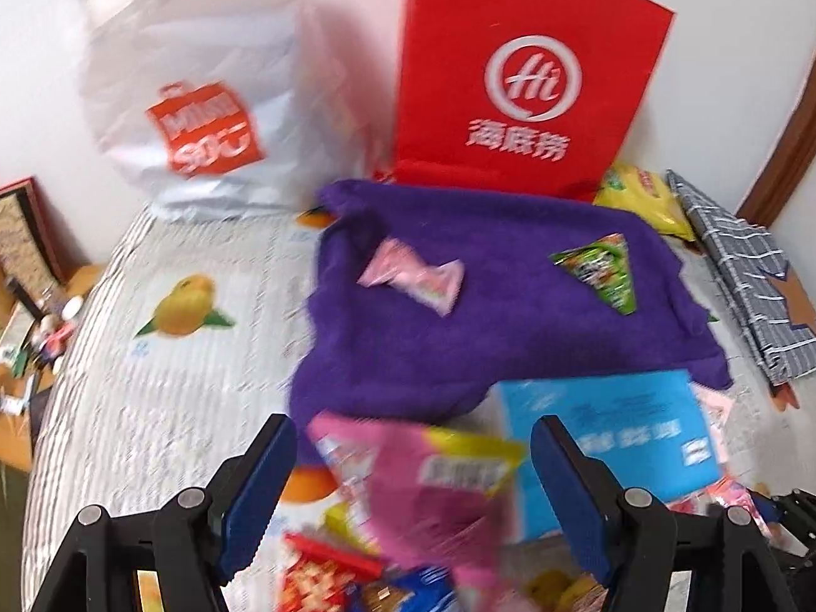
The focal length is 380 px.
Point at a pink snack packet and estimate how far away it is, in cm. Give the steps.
Position in the image: (394, 265)
Edge pixels: (372, 258), (458, 291)
Size in pixels = sqrt((458 - 372)^2 + (291 - 258)^2) = 92 px
Physical size: about 7.1 cm
Depth = focal length * physical size / size in pixels = 380 * 7.1 / 92 = 29.3 cm
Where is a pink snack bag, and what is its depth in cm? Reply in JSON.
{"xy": [419, 488], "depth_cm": 15.7}
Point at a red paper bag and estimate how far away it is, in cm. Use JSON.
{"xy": [530, 59], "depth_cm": 26.1}
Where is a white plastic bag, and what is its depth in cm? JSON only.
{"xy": [210, 82], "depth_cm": 21.1}
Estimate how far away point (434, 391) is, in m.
0.22
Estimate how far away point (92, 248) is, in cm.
49.4
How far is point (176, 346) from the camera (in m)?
0.25
